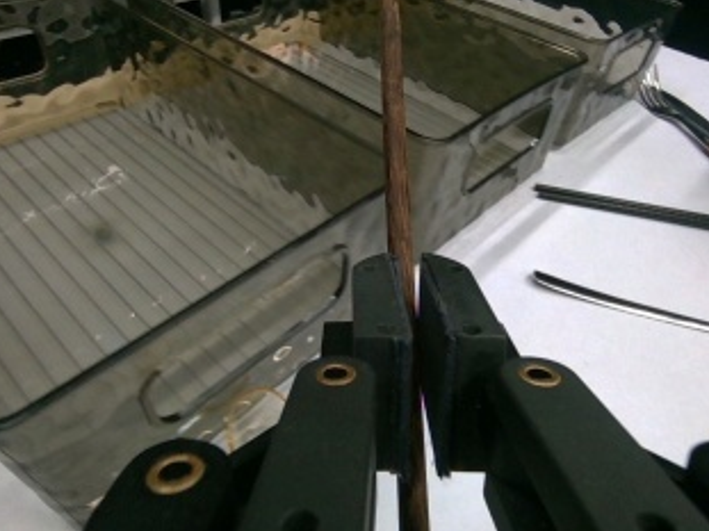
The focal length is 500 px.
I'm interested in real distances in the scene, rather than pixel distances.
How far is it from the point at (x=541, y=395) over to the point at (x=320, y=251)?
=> 11.2cm.
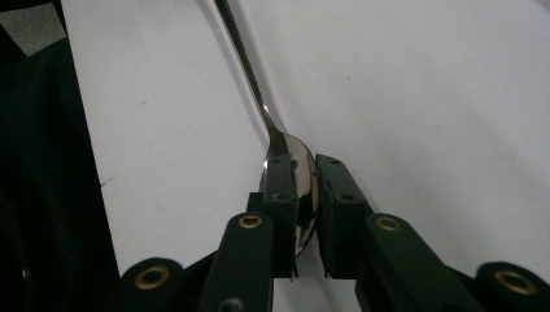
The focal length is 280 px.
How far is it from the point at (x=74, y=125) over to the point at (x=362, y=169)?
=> 21.0cm.
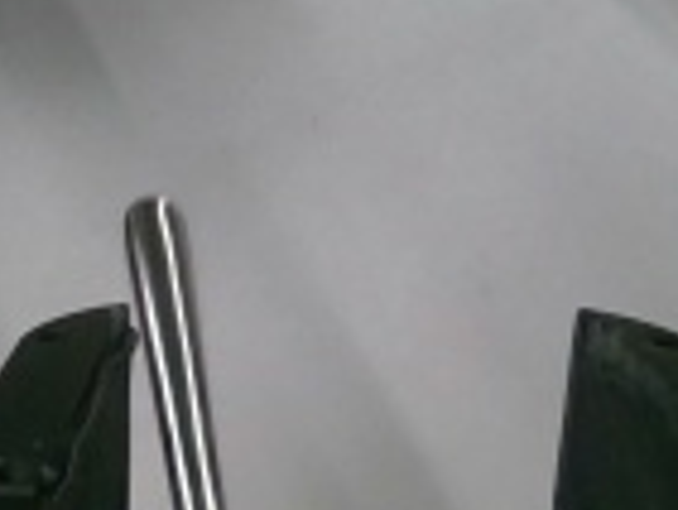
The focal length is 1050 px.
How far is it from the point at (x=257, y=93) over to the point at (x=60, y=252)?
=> 5.2cm.
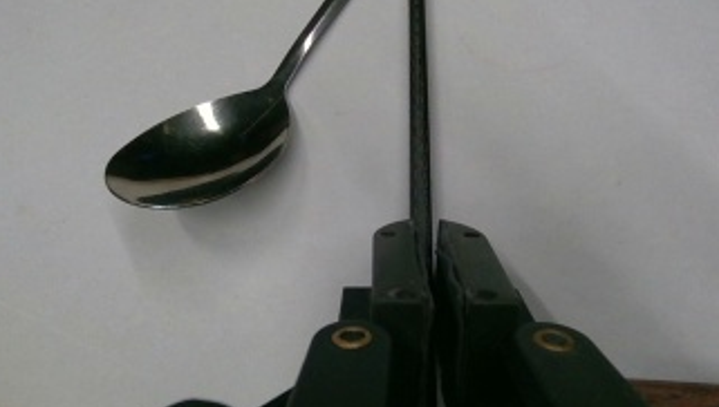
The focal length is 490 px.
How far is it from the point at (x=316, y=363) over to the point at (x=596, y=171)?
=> 9.0cm.
